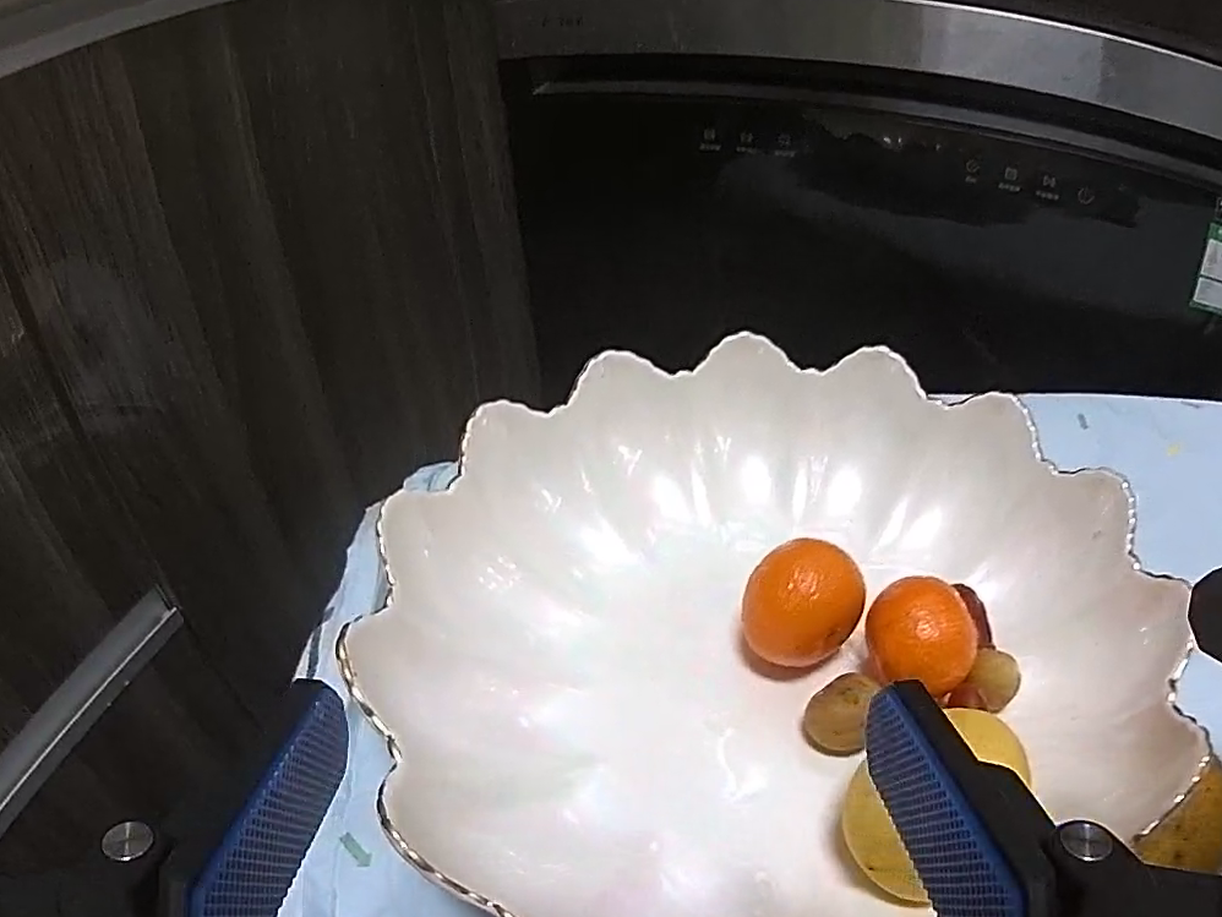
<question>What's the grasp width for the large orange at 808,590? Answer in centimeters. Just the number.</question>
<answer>4.6</answer>
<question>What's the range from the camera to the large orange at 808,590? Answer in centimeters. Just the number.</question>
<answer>24.4</answer>
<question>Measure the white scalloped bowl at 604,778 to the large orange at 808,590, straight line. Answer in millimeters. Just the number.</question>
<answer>93</answer>
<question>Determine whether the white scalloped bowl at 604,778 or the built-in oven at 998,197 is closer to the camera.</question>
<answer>white scalloped bowl</answer>
